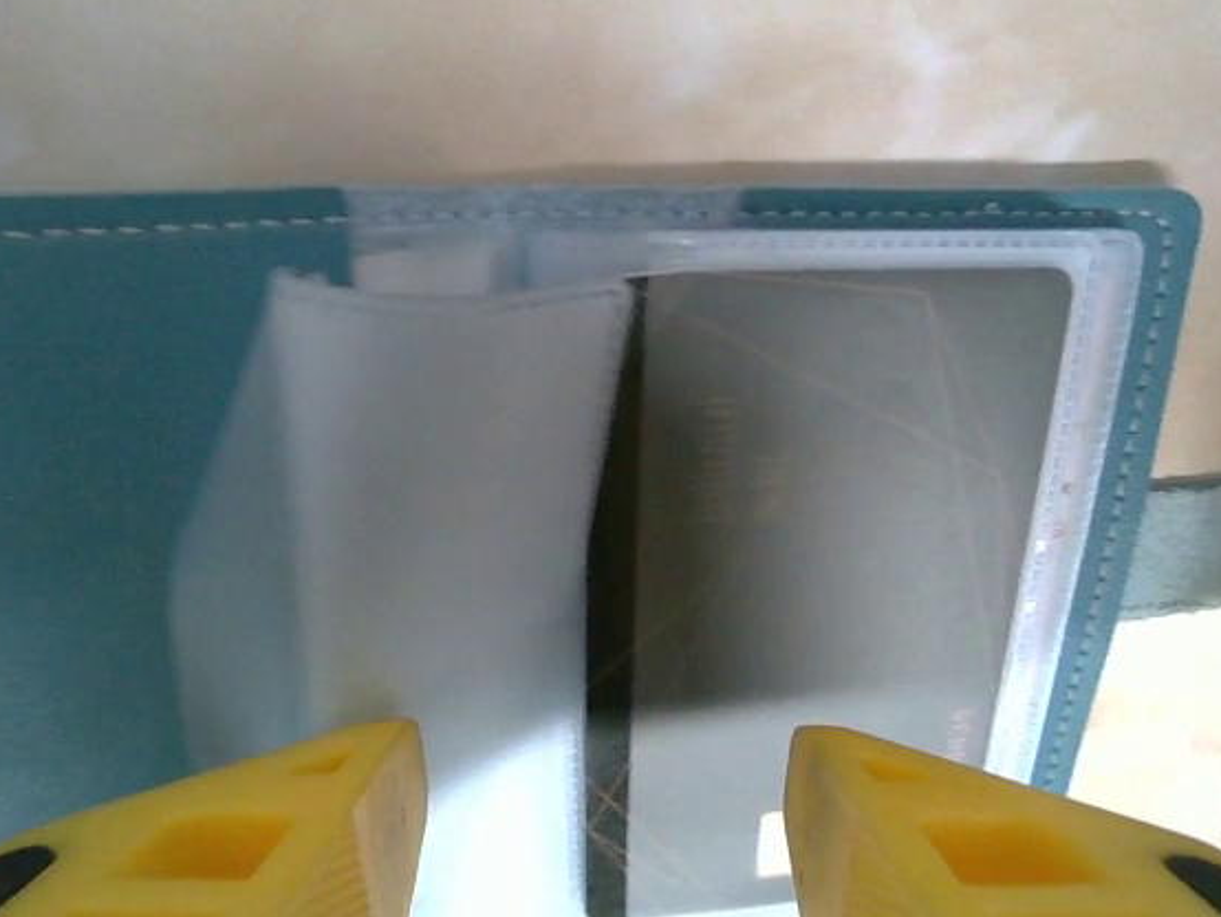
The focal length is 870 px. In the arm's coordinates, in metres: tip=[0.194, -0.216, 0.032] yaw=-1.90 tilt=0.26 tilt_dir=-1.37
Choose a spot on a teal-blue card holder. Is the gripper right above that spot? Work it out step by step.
Teal-blue card holder: pixel (84, 510)
Where the gripper would land: (584, 703)
Gap right in the picture ≈ -0.053 m
Gap up in the picture ≈ 0.025 m
Picture right, in the arm's axes = (cos(yaw), sin(yaw)) = (cos(-1.90), sin(-1.90)) = (-0.323, -0.946)
Picture up, in the arm's axes = (-sin(yaw), cos(yaw)) = (0.946, -0.323)
Move = gap right * picture right + gap up * picture up = -0.053 * (-0.323, -0.946) + 0.025 * (0.946, -0.323) = (0.041, 0.042) m
Goal = tip + move = (0.194, -0.216) + (0.041, 0.042) = (0.235, -0.174) m
Length of the move = sqrt(0.041^2 + 0.042^2) = 0.059 m
Lined up (within 0.02 m)? 0.059 >= 0.02, so no
